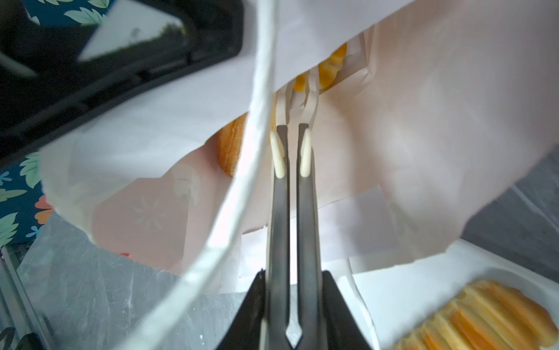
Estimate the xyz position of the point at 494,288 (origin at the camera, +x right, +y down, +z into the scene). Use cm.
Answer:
(16.5, 9.2, 16.0)

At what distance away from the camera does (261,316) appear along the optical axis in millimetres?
72

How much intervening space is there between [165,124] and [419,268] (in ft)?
0.772

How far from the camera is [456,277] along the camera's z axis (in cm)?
18.2

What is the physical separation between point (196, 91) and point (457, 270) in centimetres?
24.8

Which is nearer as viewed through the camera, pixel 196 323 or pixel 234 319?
pixel 234 319

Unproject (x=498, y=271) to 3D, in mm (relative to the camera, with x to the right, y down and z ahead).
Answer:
(183, 86, 175)

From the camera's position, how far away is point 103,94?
57 mm

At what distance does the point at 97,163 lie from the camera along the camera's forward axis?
0.080m

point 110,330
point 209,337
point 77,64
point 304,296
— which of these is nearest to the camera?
point 77,64

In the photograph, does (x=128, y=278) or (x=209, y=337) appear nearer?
(x=209, y=337)

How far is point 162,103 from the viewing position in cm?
6.8

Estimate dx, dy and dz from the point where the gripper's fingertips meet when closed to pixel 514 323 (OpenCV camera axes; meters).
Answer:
(0.164, 0.057, 0.050)

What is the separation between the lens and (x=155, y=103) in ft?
0.221

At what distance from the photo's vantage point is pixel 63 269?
1.127ft

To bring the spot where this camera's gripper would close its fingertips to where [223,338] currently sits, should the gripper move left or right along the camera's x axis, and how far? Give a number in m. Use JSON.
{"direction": "left", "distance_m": 0.019}

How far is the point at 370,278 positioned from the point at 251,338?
0.585 ft

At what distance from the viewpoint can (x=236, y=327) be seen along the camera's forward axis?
60 millimetres

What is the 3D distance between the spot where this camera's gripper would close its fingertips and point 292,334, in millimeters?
62

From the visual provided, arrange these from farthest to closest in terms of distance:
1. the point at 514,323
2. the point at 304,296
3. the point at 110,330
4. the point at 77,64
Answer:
1. the point at 110,330
2. the point at 514,323
3. the point at 304,296
4. the point at 77,64

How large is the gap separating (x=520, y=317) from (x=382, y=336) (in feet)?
0.343

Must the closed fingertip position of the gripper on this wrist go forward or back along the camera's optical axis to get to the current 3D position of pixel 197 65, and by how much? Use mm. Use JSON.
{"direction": "back", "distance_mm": 36}

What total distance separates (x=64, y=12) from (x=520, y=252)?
0.766m

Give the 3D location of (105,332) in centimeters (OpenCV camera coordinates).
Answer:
(-27.2, 22.2, 28.5)

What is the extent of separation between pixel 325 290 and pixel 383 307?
0.165 m

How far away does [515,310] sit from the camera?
0.148m
